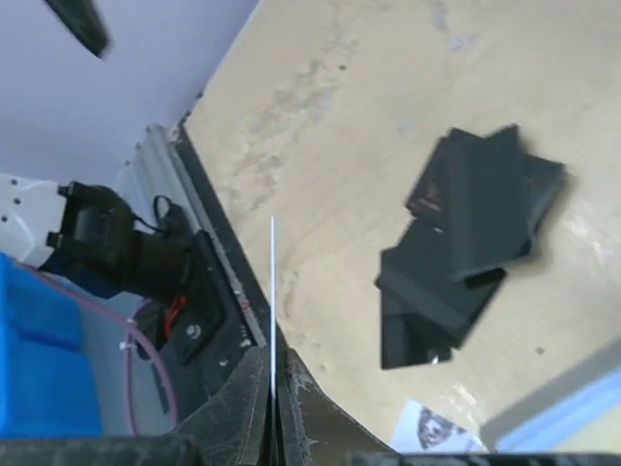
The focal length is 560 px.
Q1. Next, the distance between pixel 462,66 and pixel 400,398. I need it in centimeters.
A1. 23.3 centimeters

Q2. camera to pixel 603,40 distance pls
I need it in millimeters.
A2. 330 millimeters

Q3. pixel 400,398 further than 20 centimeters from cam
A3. Yes

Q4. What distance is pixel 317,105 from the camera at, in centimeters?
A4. 51.7 centimeters

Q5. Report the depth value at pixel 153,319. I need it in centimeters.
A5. 59.0 centimeters

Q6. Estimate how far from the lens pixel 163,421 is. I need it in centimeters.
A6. 52.6 centimeters

